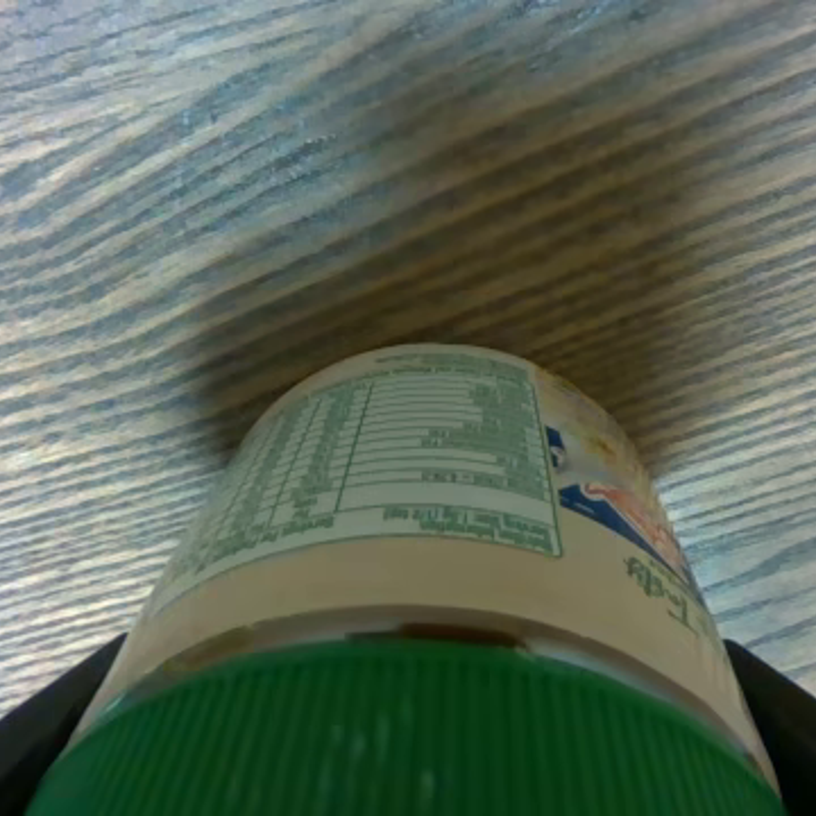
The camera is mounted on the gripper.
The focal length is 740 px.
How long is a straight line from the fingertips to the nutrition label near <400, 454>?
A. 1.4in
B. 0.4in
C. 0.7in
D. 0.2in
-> A
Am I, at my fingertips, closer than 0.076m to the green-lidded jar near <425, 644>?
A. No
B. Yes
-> B
